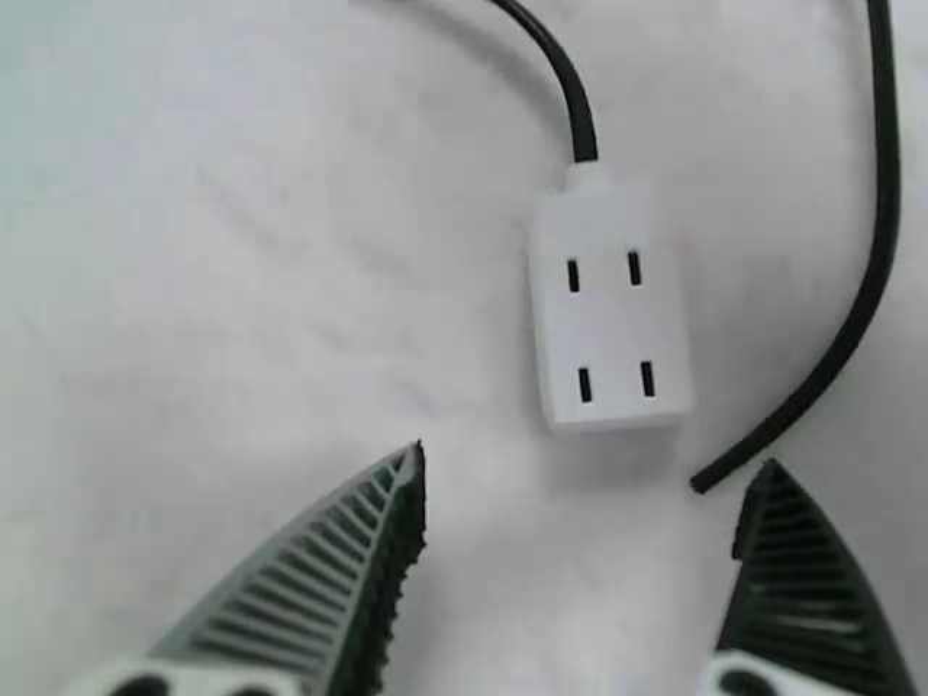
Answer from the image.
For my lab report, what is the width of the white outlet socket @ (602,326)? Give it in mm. Around 33 mm, I'd say.
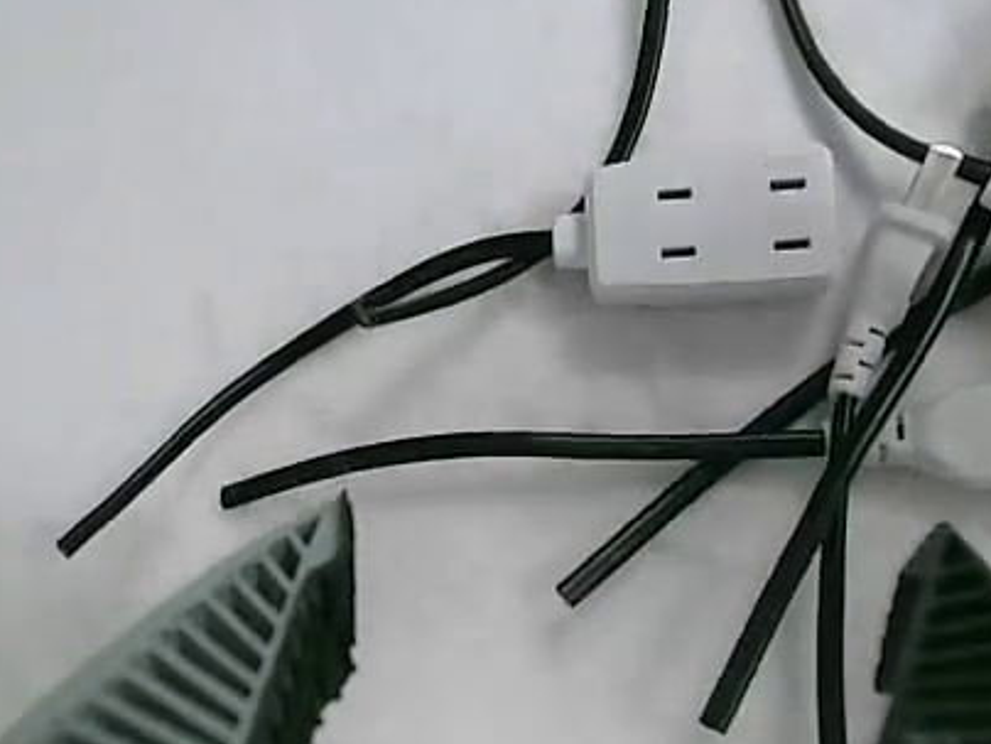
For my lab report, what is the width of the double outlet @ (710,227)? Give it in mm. Around 27 mm, I'd say.
